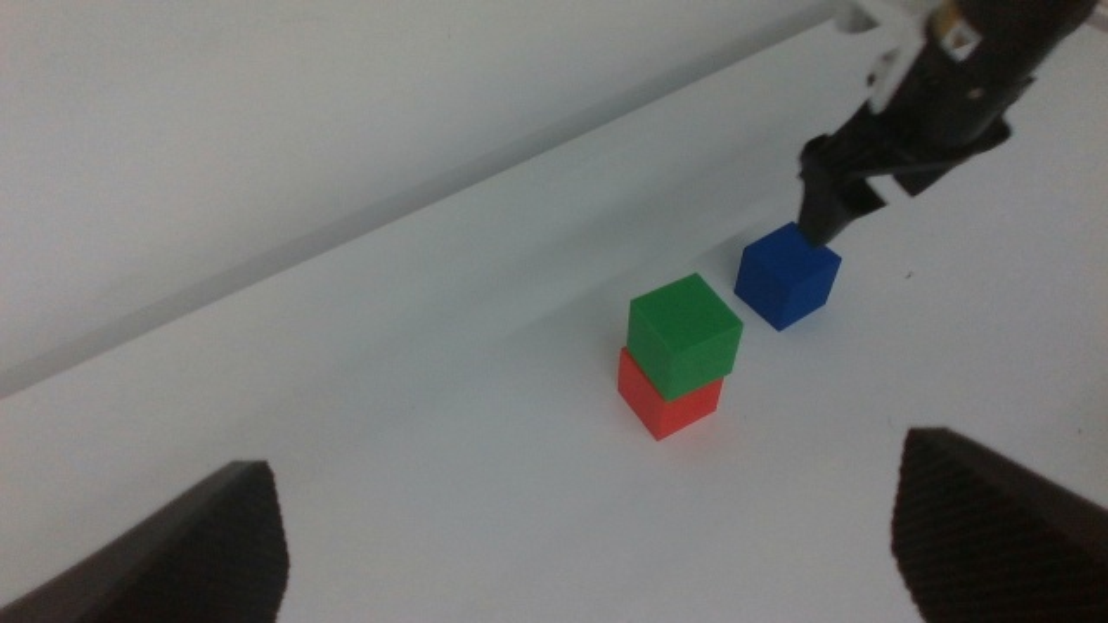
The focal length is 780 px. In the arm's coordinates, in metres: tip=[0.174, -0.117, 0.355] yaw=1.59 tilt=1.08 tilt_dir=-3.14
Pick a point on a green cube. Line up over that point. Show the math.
Green cube: pixel (682, 327)
Where the gripper would land: below the image
Offset right in the image: about 0.073 m
Offset up in the image: about 0.233 m
Image right, in the arm's axes = (cos(yaw), sin(yaw)) = (cos(1.59), sin(1.59)) = (-0.019, 1.000)
Image up, in the arm's axes = (-sin(yaw), cos(yaw)) = (-1.000, -0.019)
Move = offset right * image right + offset up * image up = 0.073 * (-0.019, 1.000) + 0.233 * (-1.000, -0.019) = (-0.234, 0.069) m
Target = tip + move = (0.174, -0.117) + (-0.234, 0.069) = (-0.060, -0.048) m
Length of the move = sqrt((-0.234)^2 + 0.069^2) = 0.244 m
Lined up to begin with (within 0.02 m)? 0.244 >= 0.02, so no
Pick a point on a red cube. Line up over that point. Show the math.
Red cube: pixel (667, 416)
Where the gripper would land: below the image
Offset right in the image: about 0.069 m
Offset up in the image: about 0.217 m
Image right, in the arm's axes = (cos(yaw), sin(yaw)) = (cos(1.59), sin(1.59)) = (-0.019, 1.000)
Image up, in the arm's axes = (-sin(yaw), cos(yaw)) = (-1.000, -0.019)
Move = offset right * image right + offset up * image up = 0.069 * (-0.019, 1.000) + 0.217 * (-1.000, -0.019) = (-0.218, 0.065) m
Target = tip + move = (0.174, -0.117) + (-0.218, 0.065) = (-0.044, -0.052) m
Length of the move = sqrt((-0.218)^2 + 0.065^2) = 0.227 m
Lined up to begin with (within 0.02 m)? 0.227 >= 0.02, so no
